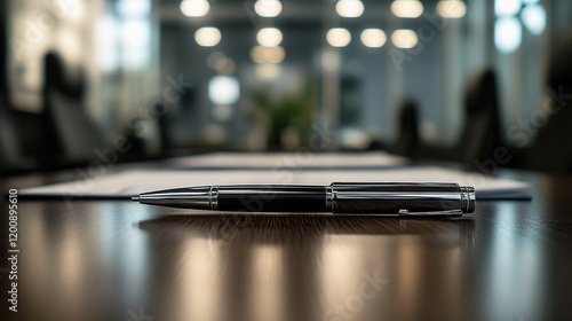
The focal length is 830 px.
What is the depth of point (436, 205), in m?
0.34
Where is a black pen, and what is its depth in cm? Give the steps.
Position in the image: (320, 200)
Edges: (135, 196), (471, 200)
Size in pixels = sqrt((471 - 135)^2 + (200 - 196)^2) = 336 px
Actual size ≈ 13.5 cm
Distance = focal length * actual size / size in pixels = 830 * 13.5 / 336 = 33.3 cm
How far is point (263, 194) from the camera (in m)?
0.33
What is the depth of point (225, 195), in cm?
33.6
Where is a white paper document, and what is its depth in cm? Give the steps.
Position in the image: (270, 177)
Edges: (23, 190), (524, 184)
Size in pixels = sqrt((524 - 23)^2 + (190 - 184)^2) = 501 px
Actual size ≈ 27.7 cm
Distance = focal length * actual size / size in pixels = 830 * 27.7 / 501 = 45.9 cm
